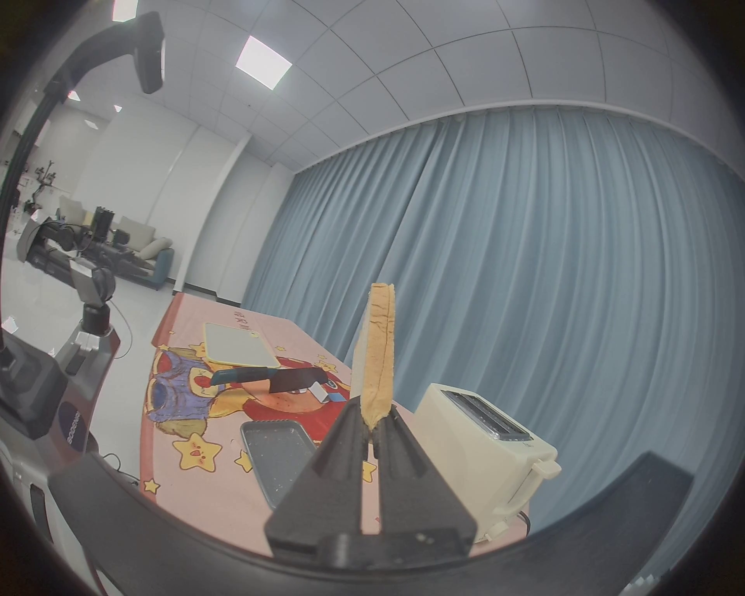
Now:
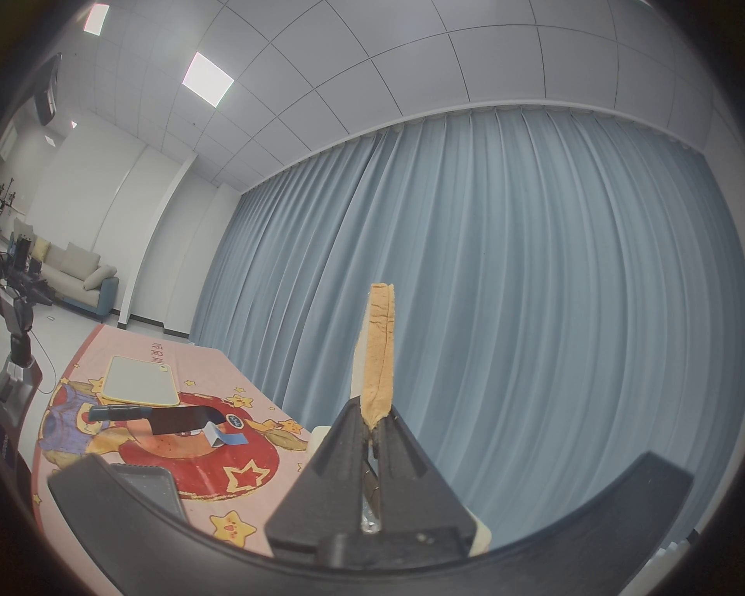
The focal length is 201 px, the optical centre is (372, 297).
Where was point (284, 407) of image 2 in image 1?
hidden
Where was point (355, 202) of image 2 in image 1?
[419, 190]
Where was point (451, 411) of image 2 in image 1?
[497, 394]
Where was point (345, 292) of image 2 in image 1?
[409, 276]
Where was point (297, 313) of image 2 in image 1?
[358, 291]
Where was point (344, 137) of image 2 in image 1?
[403, 123]
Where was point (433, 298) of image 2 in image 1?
[492, 290]
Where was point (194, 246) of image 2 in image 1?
[249, 222]
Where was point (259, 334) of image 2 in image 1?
[318, 308]
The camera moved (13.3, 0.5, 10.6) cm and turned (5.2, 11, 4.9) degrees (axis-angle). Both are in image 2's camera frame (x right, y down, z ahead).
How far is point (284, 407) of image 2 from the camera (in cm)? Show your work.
In image 1: hidden, so can't triangulate
Depth by eye ≈ 109.5 cm
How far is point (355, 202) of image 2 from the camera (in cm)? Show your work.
In image 1: (419, 190)
Lens distortion: too large to triangulate
Depth by eye ≈ 136.9 cm
